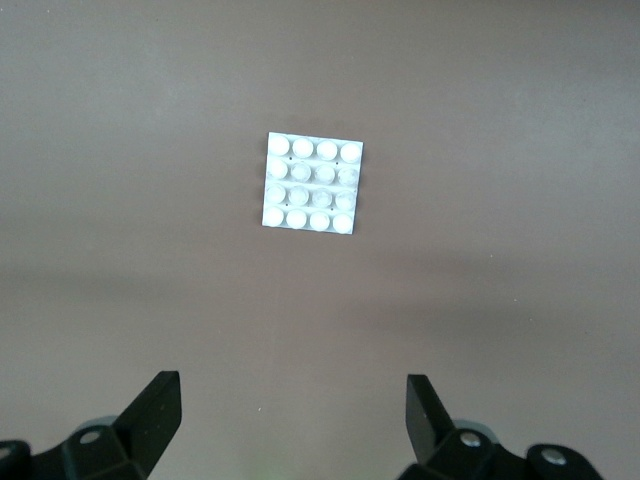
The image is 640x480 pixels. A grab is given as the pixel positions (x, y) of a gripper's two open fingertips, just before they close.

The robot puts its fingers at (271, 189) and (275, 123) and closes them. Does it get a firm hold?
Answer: No

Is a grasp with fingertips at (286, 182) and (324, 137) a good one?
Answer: No

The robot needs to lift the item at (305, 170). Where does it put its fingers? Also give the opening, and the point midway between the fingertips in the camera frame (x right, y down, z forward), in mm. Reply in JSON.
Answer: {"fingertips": [[309, 187], [311, 133]], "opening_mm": 72, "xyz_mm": [-16, -110, 528]}

